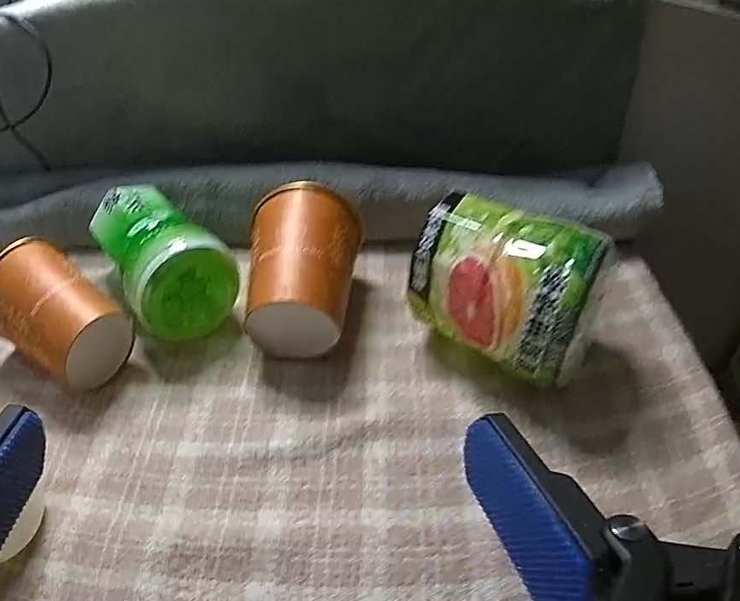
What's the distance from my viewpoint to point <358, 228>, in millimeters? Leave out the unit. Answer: 317
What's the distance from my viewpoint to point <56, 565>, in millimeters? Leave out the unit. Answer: 184
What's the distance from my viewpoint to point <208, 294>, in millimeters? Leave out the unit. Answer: 288
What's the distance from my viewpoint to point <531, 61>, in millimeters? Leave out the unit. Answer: 343
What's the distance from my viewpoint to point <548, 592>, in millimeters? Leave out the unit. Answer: 79
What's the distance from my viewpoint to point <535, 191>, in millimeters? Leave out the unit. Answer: 356
